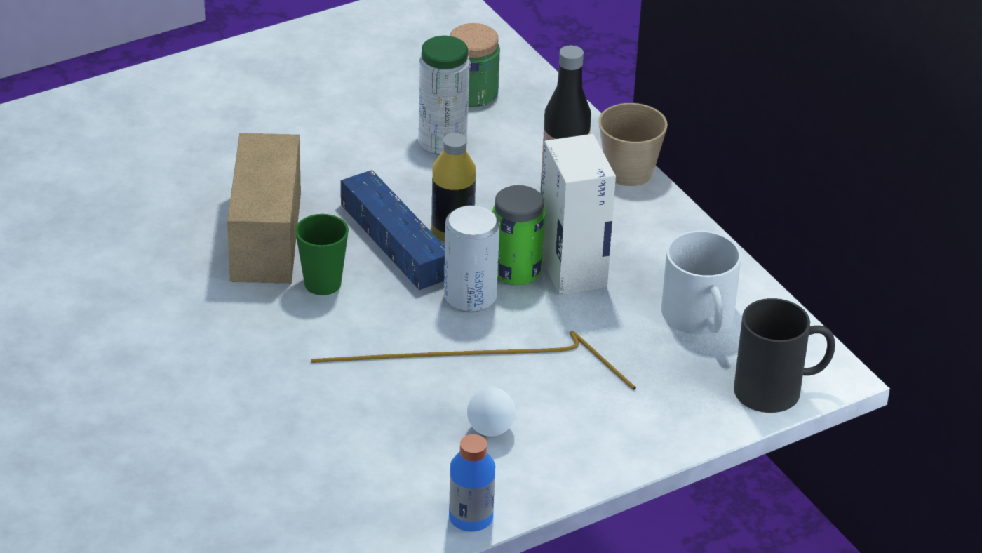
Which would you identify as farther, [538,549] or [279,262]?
[538,549]

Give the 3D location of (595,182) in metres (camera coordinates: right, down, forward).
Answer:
(0.127, -0.114, 3.038)

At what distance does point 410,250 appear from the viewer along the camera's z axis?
3.133 meters

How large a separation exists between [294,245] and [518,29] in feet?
6.253

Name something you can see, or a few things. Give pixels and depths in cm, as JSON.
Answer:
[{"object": "box", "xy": [394, 228], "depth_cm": 316.6}]

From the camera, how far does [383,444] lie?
2.916m

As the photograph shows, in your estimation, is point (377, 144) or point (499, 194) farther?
point (377, 144)

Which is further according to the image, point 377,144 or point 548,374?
point 377,144

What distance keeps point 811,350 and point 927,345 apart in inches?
21.21

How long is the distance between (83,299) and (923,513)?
4.365 ft

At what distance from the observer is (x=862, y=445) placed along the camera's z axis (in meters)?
3.794

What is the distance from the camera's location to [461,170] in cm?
314.9

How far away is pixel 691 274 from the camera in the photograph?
119.40 inches

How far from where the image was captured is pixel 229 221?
307.8 cm

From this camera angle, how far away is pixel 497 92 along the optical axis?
11.352 feet

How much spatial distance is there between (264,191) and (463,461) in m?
0.541

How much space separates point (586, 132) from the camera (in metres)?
3.203

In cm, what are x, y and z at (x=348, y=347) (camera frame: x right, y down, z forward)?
(-17.3, 8.7, 304.8)
